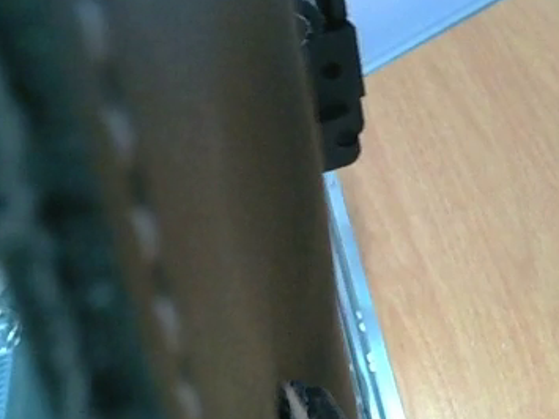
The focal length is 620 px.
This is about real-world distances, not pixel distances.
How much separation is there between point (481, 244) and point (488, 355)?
0.100 metres

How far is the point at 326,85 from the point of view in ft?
0.723

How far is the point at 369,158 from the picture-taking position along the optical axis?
0.674 m

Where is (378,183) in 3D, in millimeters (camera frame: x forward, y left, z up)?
(651, -103, 27)

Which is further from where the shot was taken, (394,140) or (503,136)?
(394,140)

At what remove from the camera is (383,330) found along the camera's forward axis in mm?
564

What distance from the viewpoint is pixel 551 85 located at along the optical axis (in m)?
0.595

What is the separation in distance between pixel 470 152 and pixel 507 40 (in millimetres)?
140

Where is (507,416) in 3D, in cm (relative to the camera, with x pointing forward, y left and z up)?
(47.3, -17.3, -15.6)

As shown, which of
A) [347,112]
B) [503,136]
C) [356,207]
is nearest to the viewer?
[347,112]

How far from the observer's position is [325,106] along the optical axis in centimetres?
21.9

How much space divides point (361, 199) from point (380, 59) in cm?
23.7

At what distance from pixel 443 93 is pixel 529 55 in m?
0.092

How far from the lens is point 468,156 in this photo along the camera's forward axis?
60.7 cm

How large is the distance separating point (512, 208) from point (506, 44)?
19.8 centimetres

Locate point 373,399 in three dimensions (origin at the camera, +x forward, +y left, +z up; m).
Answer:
(0.540, -0.081, -0.164)

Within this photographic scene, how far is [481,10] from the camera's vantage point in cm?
71.6

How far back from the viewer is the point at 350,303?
60.1cm

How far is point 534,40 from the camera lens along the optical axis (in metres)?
0.633

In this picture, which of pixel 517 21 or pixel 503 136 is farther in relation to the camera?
pixel 517 21

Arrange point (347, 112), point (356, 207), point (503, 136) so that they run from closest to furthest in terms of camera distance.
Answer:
point (347, 112) < point (503, 136) < point (356, 207)

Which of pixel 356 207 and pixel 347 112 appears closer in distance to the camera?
pixel 347 112

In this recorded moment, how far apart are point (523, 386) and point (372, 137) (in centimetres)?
31.1
